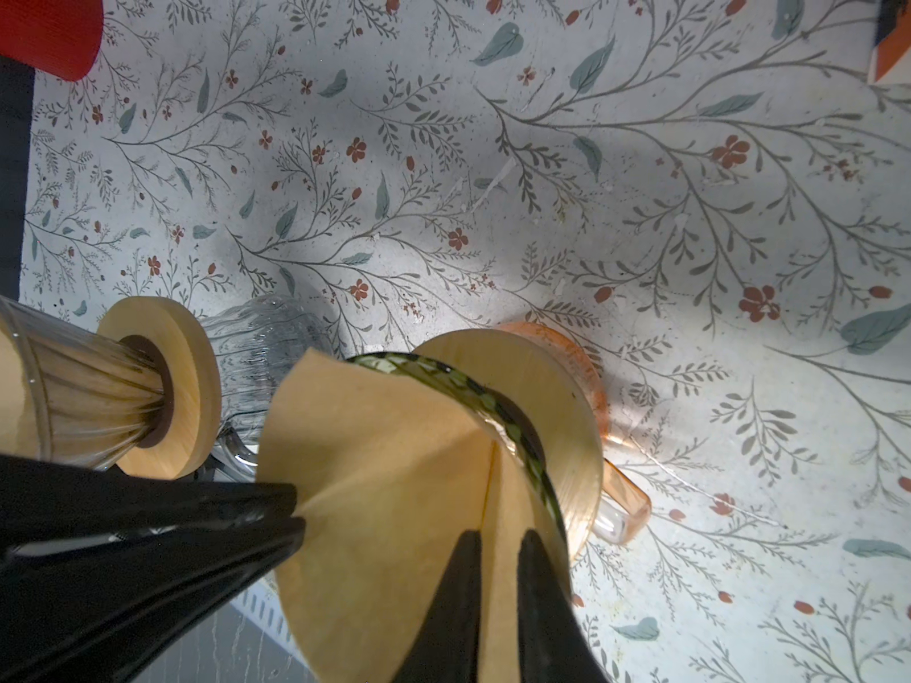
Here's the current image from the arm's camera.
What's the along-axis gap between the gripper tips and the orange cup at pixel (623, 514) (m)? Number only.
0.054
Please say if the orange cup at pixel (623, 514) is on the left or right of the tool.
right
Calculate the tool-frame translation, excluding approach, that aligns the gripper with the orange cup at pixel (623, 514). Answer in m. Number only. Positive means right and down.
0.055, 0.054
